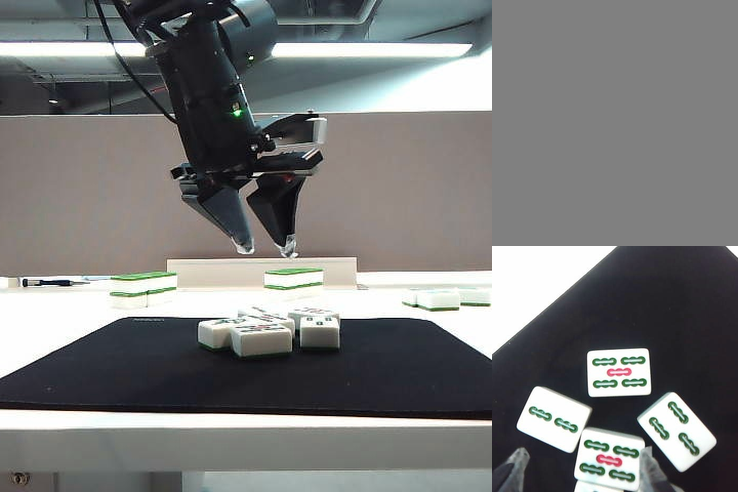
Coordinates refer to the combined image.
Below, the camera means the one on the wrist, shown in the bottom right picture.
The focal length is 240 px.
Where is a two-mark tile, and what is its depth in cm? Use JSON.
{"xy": [554, 418], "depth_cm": 16.7}
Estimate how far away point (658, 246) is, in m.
0.201
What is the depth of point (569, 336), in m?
0.196
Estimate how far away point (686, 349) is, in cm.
18.9
